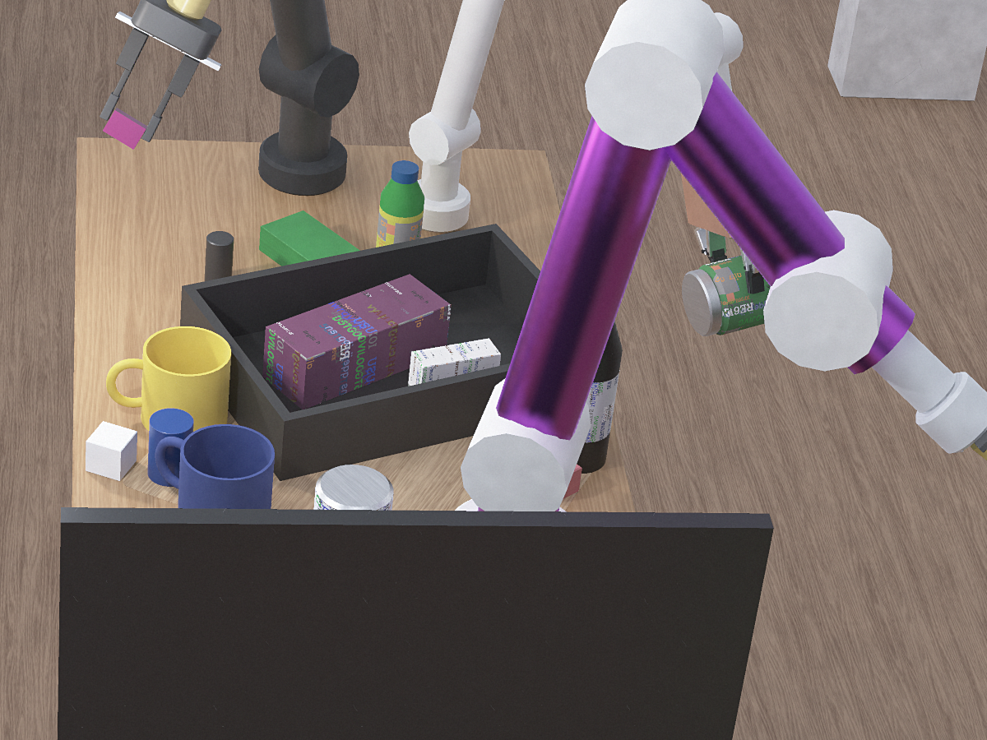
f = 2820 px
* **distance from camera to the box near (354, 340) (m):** 2.9
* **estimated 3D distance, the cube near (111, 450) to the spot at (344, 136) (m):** 2.6
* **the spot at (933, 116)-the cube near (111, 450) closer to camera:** cube near (111, 450)
